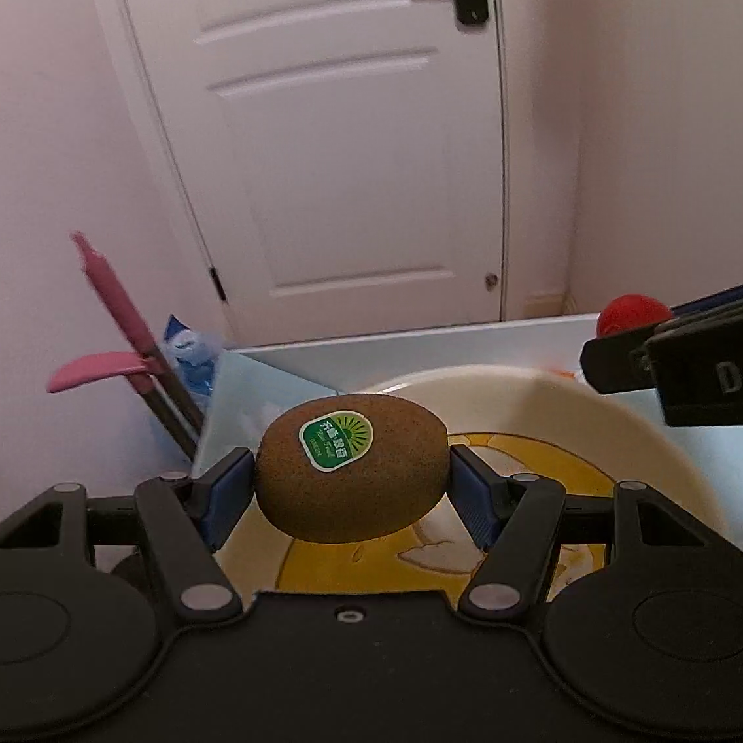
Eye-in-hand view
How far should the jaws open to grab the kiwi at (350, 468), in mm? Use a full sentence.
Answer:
The true width of the kiwi at (350, 468) is 56 millimeters.
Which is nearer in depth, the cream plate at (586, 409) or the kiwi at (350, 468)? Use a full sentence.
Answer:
Between the cream plate at (586, 409) and the kiwi at (350, 468), the one closer to the camera is the kiwi.
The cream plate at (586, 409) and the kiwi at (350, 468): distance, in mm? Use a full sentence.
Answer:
Between the cream plate at (586, 409) and the kiwi at (350, 468), the distance is 127 millimeters.
